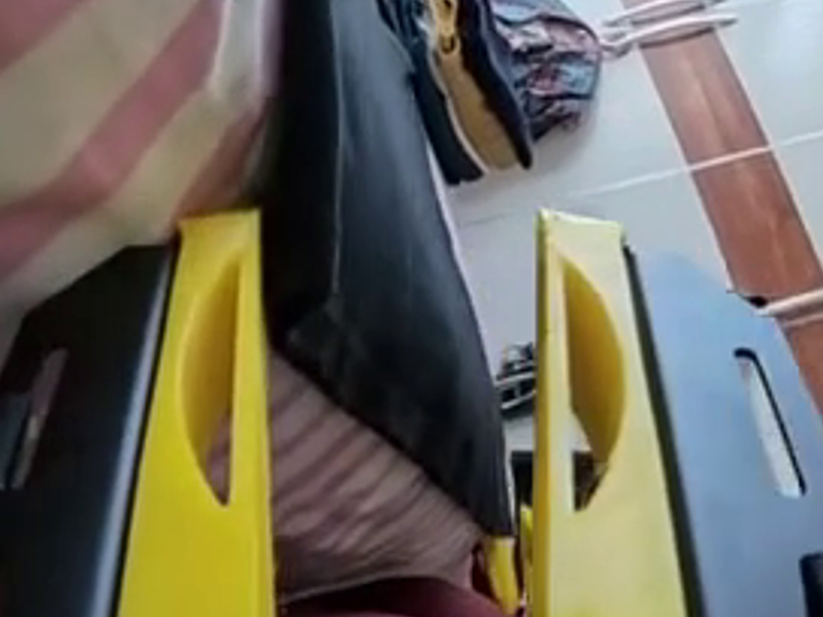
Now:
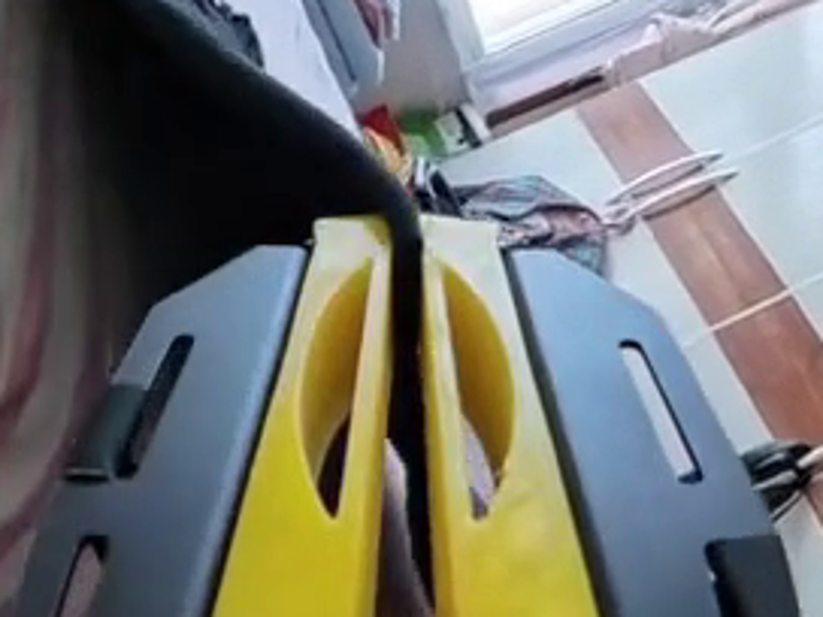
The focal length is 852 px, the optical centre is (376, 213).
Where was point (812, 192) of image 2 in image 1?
[806, 54]
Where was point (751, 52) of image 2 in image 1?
out of view
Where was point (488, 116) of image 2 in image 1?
out of view
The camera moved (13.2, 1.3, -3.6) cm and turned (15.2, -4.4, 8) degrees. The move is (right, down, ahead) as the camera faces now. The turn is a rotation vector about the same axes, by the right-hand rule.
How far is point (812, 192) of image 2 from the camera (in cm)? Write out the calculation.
In image 1: (806, 54)
Lens distortion: too large to triangulate
Depth by eye: about 223.9 cm
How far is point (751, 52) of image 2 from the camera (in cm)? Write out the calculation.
In image 1: out of view, so can't triangulate
Depth by eye: about 265.9 cm
